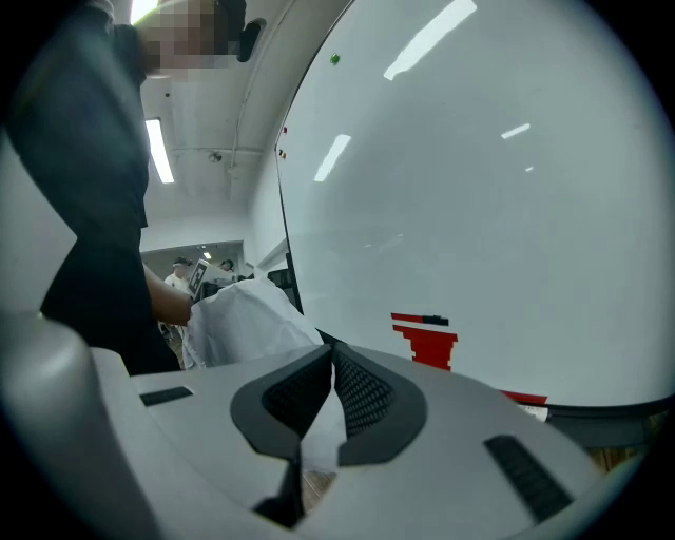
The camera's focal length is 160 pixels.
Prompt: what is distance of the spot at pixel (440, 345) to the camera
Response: That's 20.1 cm.

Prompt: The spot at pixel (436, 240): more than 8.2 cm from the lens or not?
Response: Yes.

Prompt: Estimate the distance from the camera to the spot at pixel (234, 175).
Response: The camera is 222.0 cm from the spot at pixel (234, 175).

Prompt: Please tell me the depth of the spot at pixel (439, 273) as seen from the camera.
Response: About 19.2 cm from the camera.

